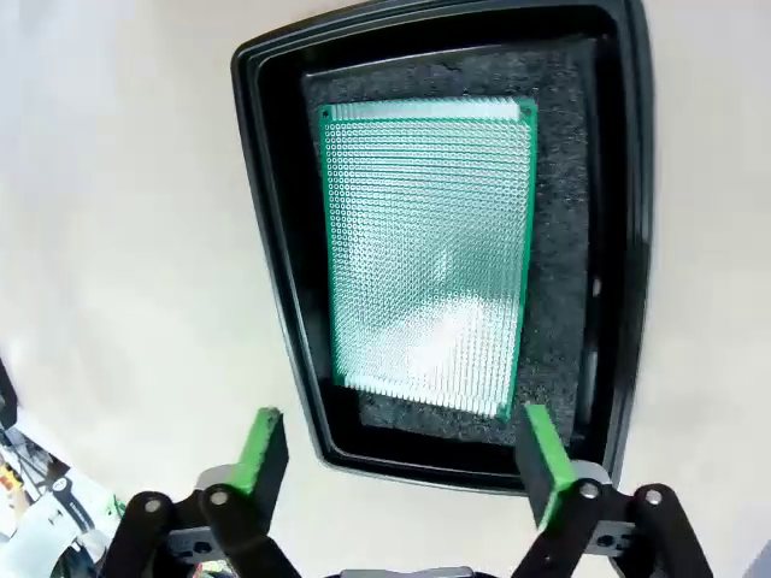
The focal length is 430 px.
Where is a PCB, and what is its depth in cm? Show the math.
Location: (428, 253)
Opposite edges: (329, 258), (529, 258)
Apparent size = 529 - 329 = 200 px
Actual size ≈ 7.9 cm
Distance from the camera = focal length · actual size / apparent size = 430 · 7.9 / 200 = 17.0 cm
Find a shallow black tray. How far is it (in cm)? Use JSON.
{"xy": [271, 230], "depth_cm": 16.2}
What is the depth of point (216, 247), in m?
0.21
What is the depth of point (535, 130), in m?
0.13
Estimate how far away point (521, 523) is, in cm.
21.0
